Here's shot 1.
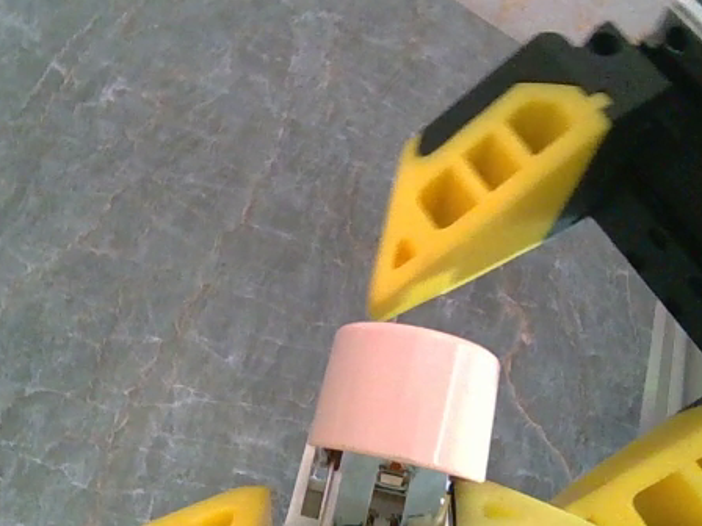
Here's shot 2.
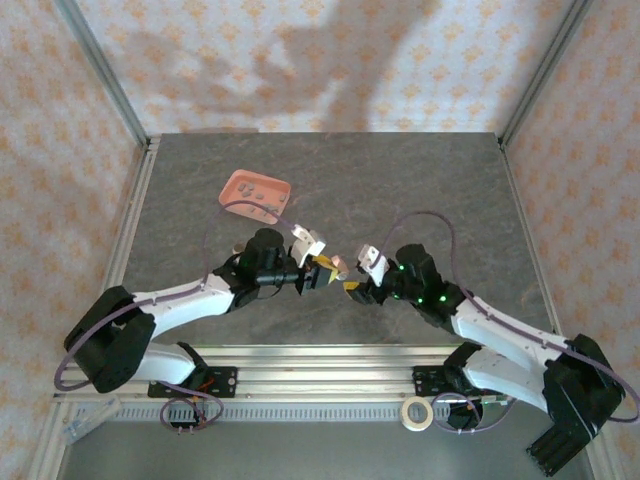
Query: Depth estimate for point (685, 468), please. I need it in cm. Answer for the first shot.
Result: Its depth is about 10.6 centimeters.
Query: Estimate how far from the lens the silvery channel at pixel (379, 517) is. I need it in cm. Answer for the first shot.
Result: Maybe 7.2 centimeters.
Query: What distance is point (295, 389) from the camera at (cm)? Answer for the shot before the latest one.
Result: It's roughly 25.9 centimeters from the lens.
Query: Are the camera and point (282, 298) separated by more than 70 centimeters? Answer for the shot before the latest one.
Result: no
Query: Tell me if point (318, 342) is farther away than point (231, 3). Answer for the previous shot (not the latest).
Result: no
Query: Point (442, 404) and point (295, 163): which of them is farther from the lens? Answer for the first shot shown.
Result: It would be point (295, 163).
